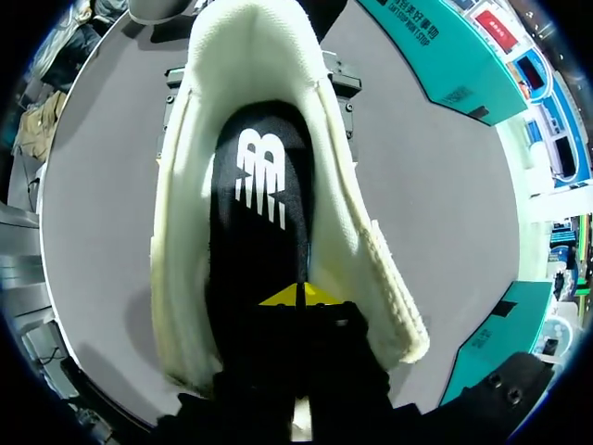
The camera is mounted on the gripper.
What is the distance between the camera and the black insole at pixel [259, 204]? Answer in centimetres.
Around 10.6 centimetres

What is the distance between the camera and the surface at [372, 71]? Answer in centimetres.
Around 19.5 centimetres

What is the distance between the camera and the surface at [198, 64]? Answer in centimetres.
Around 4.9 centimetres

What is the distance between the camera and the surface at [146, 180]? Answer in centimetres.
Around 13.3 centimetres

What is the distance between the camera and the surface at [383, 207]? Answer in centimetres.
Around 17.2 centimetres

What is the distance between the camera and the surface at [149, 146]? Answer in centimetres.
Around 13.6 centimetres

